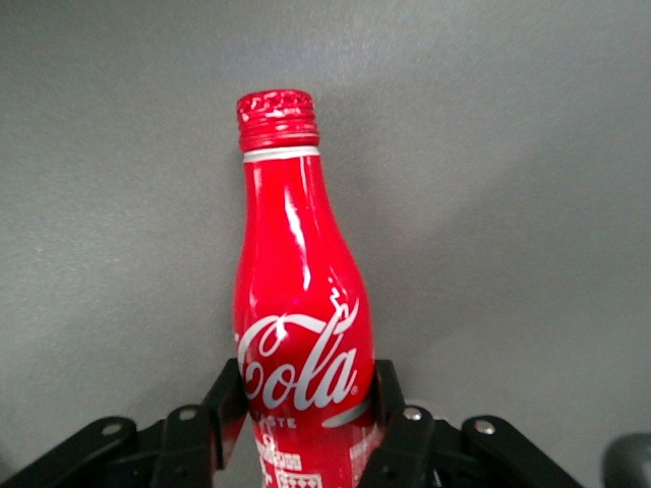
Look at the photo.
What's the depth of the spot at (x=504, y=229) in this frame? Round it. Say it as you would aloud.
Seven inches.
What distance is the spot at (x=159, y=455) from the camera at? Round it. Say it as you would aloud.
Three inches.
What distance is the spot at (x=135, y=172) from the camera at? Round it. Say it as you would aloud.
Six inches.
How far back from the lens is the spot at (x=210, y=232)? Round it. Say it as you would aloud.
Seven inches.
